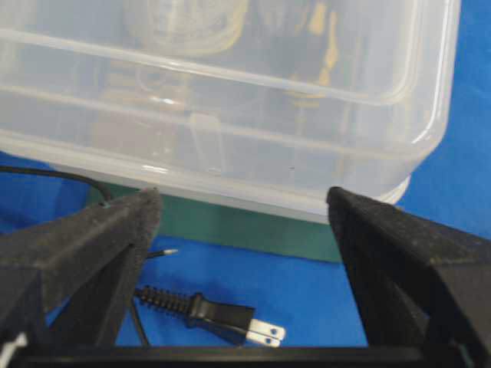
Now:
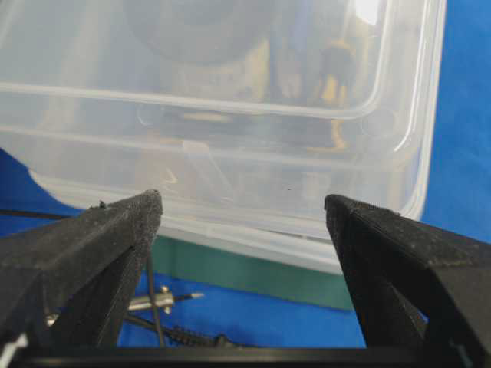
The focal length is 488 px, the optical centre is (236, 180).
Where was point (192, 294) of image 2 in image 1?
[166, 251]
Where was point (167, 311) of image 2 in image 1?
hidden
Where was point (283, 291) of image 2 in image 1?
[264, 244]
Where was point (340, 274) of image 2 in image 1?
[326, 223]
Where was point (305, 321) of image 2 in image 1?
[289, 275]
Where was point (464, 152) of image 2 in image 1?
[464, 85]
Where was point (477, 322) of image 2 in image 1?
on the gripper
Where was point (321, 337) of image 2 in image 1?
[307, 292]
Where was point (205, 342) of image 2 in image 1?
[180, 302]
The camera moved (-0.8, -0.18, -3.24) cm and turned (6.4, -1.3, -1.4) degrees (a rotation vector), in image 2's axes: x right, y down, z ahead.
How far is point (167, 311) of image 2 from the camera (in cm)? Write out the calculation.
In image 1: hidden, so can't triangulate
Estimated depth ≈ 28.6 cm
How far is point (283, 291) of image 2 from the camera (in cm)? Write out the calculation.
In image 1: (264, 244)
Lens distortion: small
With the camera's turn undone = (264, 244) rotated by (-6.4, 1.3, 1.4) degrees = (274, 301)
Parallax in y = 301 - 291 = 10 px
Pixels from centre = 301 - 180 = 121 px
Depth = (focal length * move down - pixels from centre * move ahead) / parallax = (488 * (-0.18) - 121 * (-3.24)) / 10 = (-87.84 - (-392.04)) / 10 = 304.2 / 10 = 30.4 cm
